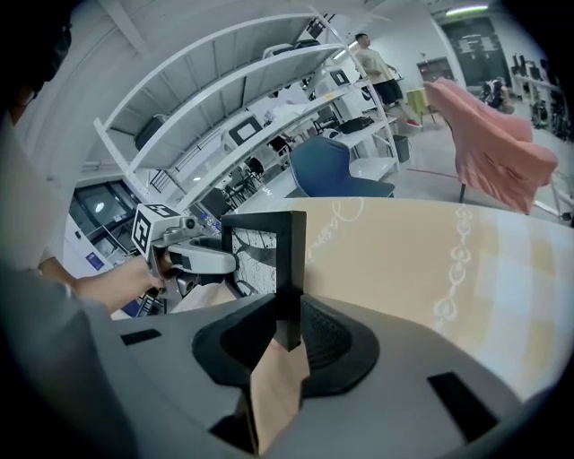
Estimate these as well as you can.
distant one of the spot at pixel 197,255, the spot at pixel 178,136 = the spot at pixel 178,136
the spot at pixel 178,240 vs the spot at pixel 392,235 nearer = the spot at pixel 392,235
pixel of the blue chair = 327,170
